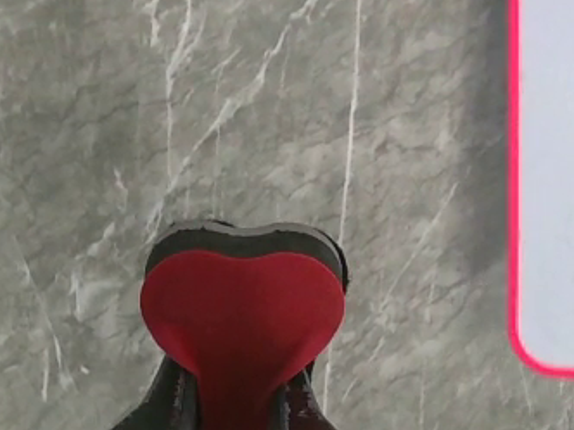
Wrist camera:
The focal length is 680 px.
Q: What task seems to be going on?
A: It's unclear, but the gripper seems to be holding or reaching for a dark object with a curved edge.
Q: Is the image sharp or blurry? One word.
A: Blurry
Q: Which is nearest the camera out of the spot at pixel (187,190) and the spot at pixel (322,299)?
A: the spot at pixel (322,299)
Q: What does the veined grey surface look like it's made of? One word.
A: Marble
